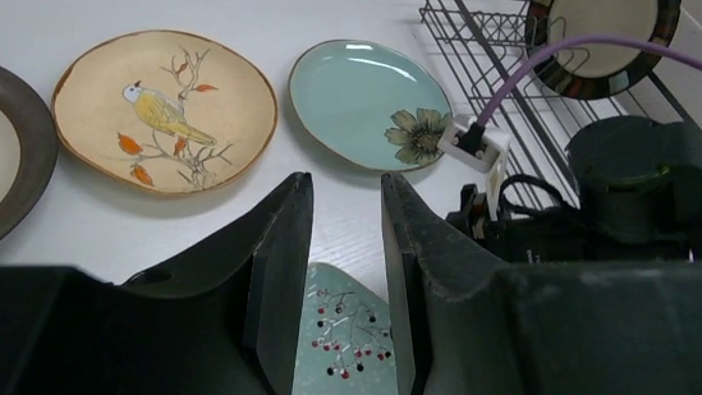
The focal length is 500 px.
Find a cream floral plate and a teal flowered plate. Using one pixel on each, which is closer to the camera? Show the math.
Cream floral plate: pixel (163, 109), depth ≈ 47.9 cm
Teal flowered plate: pixel (374, 106), depth ≈ 58.2 cm
Depths: 47.9 < 58.2
Answer: cream floral plate
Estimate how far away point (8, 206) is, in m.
0.366
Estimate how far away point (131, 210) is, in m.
0.416
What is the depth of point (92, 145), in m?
0.428
